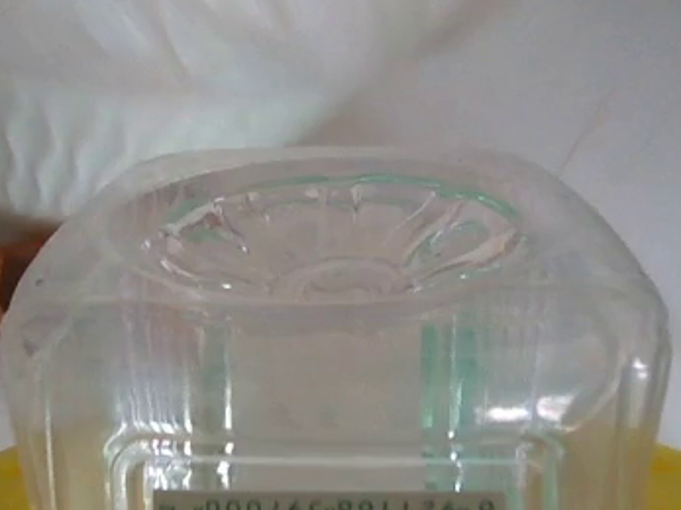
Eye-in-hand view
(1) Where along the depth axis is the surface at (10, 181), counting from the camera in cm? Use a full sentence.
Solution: Looking through the camera, the surface at (10, 181) is about 27.9 centimeters away.
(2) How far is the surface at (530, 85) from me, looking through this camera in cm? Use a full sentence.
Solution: The distance from the camera to the surface at (530, 85) is 52.2 centimeters.
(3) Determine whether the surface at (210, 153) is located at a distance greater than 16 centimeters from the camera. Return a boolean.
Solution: True
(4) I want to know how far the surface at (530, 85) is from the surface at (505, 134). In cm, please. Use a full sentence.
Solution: A string stretched from the surface at (530, 85) to the surface at (505, 134) would measure 4.8 centimeters.
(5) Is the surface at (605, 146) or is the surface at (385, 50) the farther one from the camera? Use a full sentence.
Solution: Of the surface at (605, 146) and the surface at (385, 50), the one with the larger depth is the surface at (605, 146).
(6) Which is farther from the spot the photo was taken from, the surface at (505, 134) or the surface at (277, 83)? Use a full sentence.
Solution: Comparing the surface at (505, 134) with the surface at (277, 83), the object at greater depth is the surface at (505, 134).
